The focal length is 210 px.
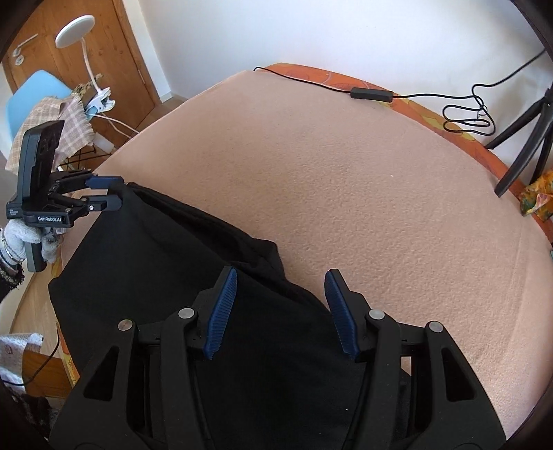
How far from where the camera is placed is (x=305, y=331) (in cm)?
12.0

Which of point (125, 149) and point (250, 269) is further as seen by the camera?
point (125, 149)

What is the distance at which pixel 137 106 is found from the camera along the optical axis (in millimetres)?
1145

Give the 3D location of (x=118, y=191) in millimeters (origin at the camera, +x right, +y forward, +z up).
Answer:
(-195, 205, 33)

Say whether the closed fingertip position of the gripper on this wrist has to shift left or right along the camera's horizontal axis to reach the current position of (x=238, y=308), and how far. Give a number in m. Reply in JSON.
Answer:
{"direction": "left", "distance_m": 0.027}

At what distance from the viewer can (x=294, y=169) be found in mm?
207

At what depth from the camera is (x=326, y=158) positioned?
0.210m

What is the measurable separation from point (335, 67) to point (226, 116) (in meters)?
0.254

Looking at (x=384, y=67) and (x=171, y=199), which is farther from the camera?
(x=384, y=67)

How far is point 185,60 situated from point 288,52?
741 mm

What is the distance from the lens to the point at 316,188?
191mm

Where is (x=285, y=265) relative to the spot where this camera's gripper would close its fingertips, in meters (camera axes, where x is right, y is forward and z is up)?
(0.005, 0.029, 0.002)

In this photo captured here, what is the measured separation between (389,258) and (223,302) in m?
0.125

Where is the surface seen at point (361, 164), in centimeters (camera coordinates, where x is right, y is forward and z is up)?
(8.5, 20.0, 5.5)

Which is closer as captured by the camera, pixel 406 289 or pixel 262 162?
pixel 406 289

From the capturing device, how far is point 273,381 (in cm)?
10.6

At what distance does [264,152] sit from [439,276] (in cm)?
21.1

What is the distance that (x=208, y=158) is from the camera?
0.777 ft

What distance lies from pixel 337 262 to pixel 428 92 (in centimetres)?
32.5

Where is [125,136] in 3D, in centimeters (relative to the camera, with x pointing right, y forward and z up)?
(-108.7, 115.0, 58.8)

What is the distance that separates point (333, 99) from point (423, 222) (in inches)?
8.89

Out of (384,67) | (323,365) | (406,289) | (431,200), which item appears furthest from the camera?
(384,67)

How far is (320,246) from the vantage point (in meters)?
0.162

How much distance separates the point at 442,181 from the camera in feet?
0.579

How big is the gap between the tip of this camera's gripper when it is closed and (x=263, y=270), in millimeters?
17

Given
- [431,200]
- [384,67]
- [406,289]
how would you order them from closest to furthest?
[406,289]
[431,200]
[384,67]

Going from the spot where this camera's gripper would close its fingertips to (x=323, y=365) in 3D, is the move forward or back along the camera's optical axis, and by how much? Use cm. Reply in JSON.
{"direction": "back", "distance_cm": 2.2}
